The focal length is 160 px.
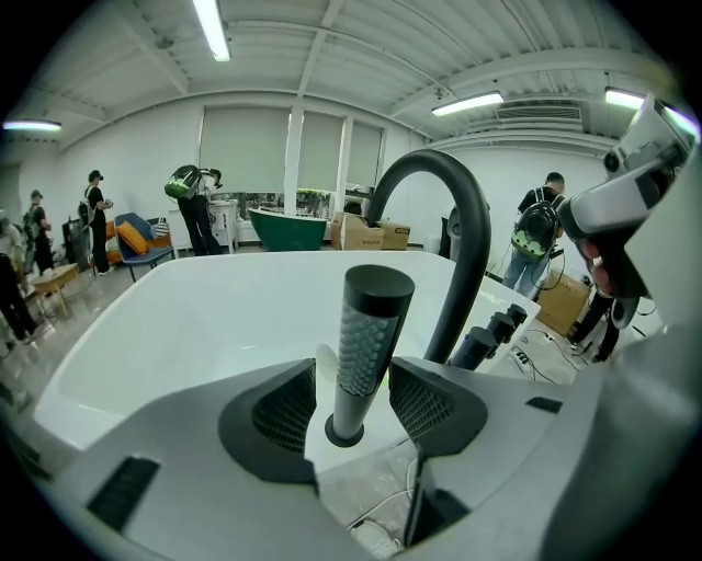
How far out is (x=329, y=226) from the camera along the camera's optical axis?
2817 mm

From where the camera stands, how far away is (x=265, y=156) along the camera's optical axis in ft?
7.007

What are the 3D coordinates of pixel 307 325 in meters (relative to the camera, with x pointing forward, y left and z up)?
(0.732, 0.209, -0.208)

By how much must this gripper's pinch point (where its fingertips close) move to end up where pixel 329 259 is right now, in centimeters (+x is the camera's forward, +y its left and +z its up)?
(63.5, 11.6, 15.2)

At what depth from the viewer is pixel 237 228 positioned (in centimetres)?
228.8

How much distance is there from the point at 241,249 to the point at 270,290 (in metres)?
2.244

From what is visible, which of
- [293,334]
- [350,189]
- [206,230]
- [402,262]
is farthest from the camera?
[350,189]

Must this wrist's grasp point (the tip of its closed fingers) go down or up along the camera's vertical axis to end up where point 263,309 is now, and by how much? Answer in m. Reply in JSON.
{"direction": "down", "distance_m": 0.069}

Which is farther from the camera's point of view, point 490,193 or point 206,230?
point 490,193

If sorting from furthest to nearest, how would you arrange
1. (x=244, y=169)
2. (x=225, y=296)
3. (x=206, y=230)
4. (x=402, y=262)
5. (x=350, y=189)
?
1. (x=350, y=189)
2. (x=244, y=169)
3. (x=206, y=230)
4. (x=402, y=262)
5. (x=225, y=296)

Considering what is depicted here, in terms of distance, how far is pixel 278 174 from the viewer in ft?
7.742

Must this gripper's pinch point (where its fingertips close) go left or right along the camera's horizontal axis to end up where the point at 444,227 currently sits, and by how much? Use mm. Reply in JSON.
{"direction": "right", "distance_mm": 1577}

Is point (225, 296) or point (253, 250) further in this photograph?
point (253, 250)

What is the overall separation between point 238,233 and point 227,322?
7.842 ft

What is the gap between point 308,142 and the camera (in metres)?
2.271

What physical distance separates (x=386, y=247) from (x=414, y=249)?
3.276 feet

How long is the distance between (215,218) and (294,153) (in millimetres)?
1588

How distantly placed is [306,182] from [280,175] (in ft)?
1.515

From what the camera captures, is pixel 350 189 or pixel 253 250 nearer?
pixel 253 250

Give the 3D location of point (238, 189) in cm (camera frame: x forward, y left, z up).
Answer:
(219.6, 187.8, 150.8)

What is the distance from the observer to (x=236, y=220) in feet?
7.486

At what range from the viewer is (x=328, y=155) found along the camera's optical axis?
2.475 meters

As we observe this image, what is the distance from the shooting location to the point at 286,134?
208.7 cm

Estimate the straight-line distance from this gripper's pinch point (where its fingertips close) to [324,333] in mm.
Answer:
688

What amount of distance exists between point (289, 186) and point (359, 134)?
1651 mm

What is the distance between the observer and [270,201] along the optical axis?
253.6 centimetres

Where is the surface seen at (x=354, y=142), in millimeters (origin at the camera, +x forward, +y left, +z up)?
(2531, -27, 2538)
